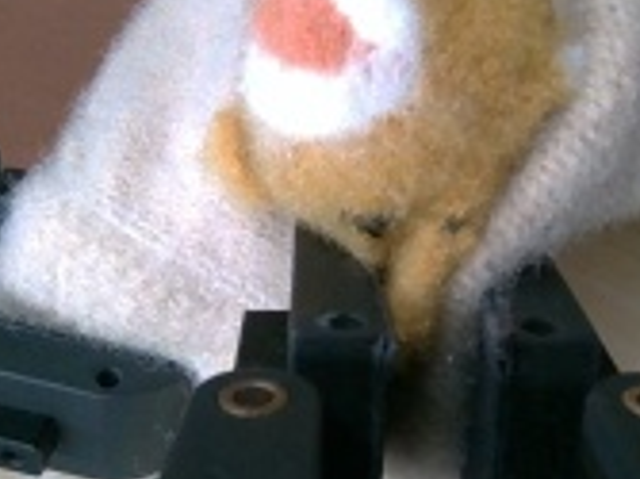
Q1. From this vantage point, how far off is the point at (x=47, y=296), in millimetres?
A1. approximately 127 mm

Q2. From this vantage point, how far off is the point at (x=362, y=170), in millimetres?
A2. approximately 84 mm

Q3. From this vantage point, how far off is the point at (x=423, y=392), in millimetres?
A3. approximately 88 mm

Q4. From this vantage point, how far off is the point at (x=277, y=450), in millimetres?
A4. approximately 62 mm

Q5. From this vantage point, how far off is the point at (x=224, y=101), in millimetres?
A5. approximately 120 mm

